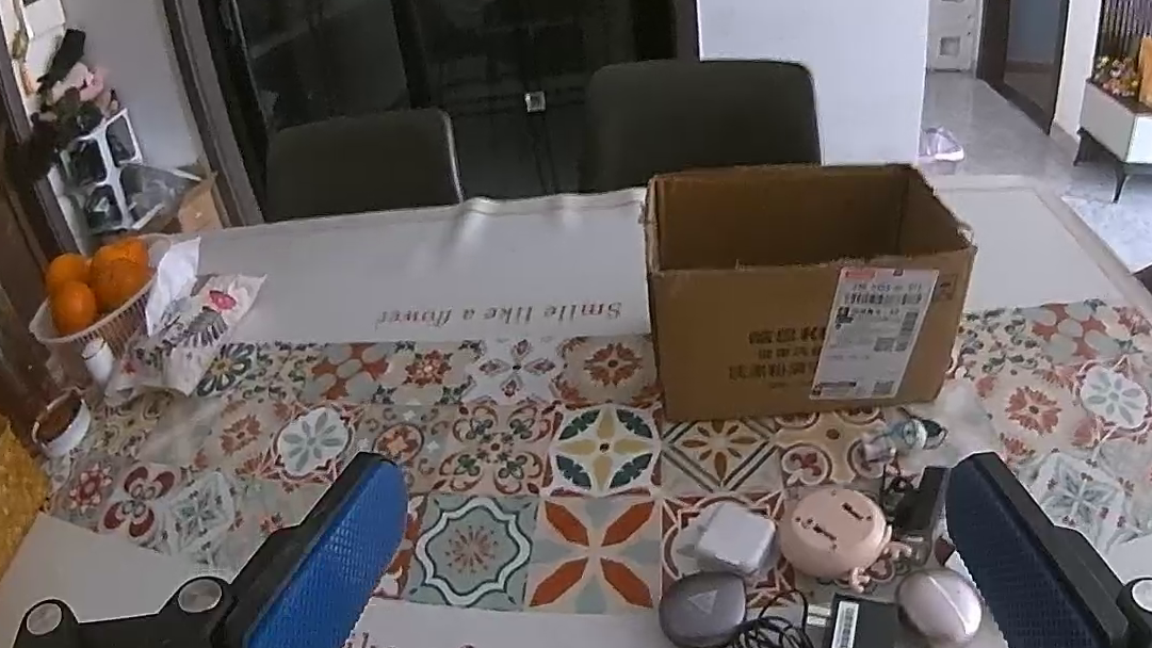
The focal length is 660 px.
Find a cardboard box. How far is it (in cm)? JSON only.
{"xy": [798, 290], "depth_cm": 43.7}
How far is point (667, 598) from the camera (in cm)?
35.9
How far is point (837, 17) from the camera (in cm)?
147.9
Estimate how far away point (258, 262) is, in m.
0.77
